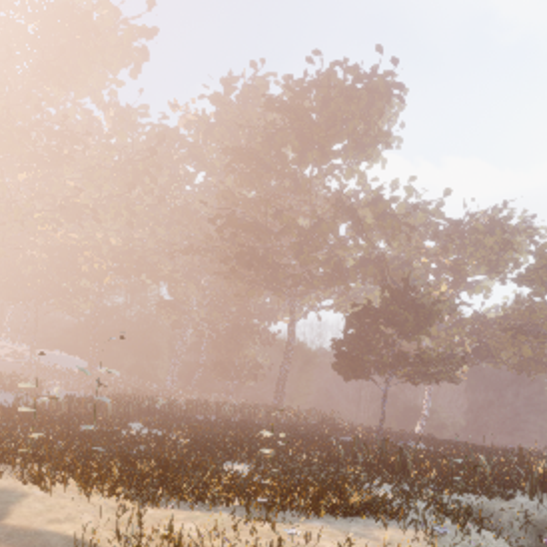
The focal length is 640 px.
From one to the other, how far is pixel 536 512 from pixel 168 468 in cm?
983

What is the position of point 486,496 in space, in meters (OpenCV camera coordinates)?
(5.08, 5.49, 16.13)

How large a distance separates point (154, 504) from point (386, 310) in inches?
1218

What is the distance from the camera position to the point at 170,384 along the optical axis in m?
73.6

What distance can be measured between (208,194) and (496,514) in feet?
206

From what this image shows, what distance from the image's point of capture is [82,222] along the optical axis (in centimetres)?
6041

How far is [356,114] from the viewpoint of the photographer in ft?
170

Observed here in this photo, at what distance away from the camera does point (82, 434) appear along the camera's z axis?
17.4 metres

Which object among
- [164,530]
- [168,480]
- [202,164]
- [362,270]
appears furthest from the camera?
[202,164]

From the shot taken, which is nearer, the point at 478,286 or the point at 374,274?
the point at 374,274

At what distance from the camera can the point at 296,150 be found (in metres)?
52.4

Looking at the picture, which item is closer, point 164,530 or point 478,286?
point 164,530

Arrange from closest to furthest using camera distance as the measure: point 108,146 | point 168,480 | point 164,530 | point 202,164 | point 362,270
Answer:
point 164,530, point 168,480, point 362,270, point 108,146, point 202,164

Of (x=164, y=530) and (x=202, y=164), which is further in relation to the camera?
(x=202, y=164)

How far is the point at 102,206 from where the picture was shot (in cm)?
5798

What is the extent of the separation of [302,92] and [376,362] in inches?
932

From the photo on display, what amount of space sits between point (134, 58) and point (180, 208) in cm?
1487

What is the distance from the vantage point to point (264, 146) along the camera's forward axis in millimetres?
53676

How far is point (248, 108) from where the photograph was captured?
73.2 meters

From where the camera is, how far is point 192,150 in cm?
7053

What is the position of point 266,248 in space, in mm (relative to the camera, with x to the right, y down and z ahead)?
(-836, -1532, 47922)

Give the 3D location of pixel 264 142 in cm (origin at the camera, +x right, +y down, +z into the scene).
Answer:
(-123, -968, 5350)

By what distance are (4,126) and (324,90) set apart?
23884 millimetres
